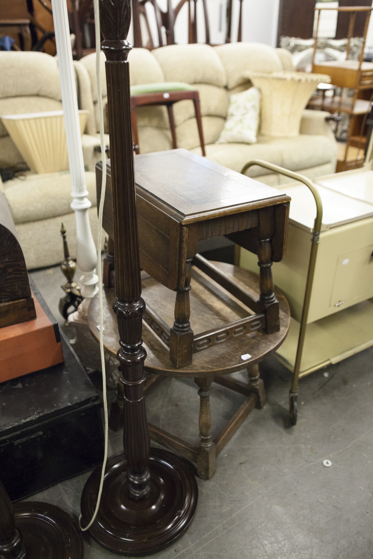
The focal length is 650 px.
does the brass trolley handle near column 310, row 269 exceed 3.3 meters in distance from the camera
No.
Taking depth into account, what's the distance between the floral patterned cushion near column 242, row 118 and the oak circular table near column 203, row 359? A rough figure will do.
~2.4 meters.
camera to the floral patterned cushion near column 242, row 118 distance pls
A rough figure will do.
~4.1 meters.
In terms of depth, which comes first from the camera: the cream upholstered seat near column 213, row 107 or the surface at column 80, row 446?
The surface at column 80, row 446.
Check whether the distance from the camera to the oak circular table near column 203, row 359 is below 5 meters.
Yes.
